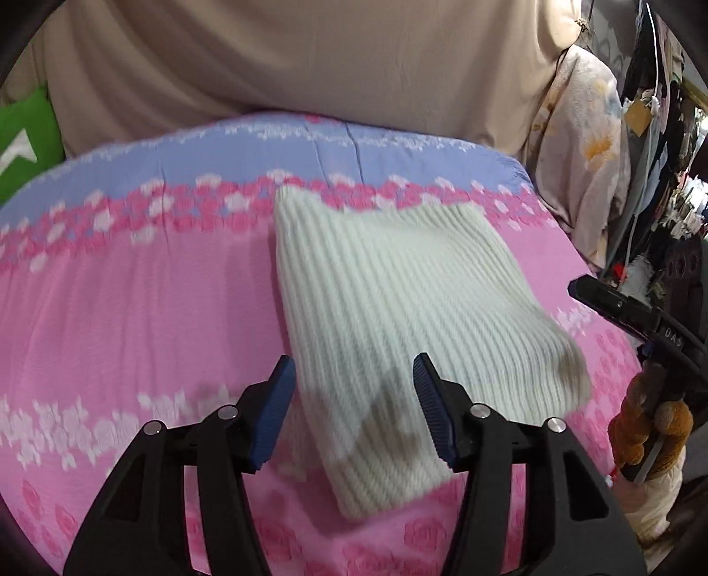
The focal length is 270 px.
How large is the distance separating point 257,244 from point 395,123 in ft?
1.574

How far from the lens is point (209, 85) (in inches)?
14.99

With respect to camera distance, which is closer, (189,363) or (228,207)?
(189,363)

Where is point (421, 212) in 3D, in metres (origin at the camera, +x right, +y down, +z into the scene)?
(0.066, -0.076, 0.258)

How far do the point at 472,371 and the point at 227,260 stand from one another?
0.772 feet

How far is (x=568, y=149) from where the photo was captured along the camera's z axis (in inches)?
19.00

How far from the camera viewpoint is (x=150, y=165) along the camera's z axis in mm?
308

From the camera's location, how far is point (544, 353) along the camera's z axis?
16.0cm

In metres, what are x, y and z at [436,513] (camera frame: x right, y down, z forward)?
(0.062, 0.169, 0.145)

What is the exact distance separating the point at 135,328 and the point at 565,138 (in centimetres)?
92.8

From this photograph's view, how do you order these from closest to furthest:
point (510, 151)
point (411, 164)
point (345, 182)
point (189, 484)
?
point (189, 484), point (345, 182), point (411, 164), point (510, 151)

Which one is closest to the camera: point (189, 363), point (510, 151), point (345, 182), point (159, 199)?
point (189, 363)

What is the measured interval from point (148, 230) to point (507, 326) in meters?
0.373

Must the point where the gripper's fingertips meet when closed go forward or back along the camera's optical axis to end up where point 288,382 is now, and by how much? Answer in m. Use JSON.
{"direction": "back", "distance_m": 0.027}

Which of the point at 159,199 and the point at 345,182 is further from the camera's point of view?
the point at 345,182

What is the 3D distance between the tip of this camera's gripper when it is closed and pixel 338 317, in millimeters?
39

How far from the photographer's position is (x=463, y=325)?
0.169 metres

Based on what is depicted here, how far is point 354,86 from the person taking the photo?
1.464 feet

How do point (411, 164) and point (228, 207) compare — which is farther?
point (411, 164)

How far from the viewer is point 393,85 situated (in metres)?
0.456

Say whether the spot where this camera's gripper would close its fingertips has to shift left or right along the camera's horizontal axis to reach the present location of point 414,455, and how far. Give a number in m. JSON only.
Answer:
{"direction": "right", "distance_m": 0.033}

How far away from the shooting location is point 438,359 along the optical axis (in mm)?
152

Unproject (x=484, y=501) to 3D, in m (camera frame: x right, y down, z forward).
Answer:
(0.028, 0.045, 0.040)

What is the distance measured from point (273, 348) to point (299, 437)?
7.3 cm

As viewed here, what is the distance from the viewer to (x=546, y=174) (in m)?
0.568

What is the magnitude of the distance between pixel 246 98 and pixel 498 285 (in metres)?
0.579

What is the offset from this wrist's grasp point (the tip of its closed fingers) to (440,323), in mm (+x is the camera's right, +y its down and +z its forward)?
(56, -13, 38)
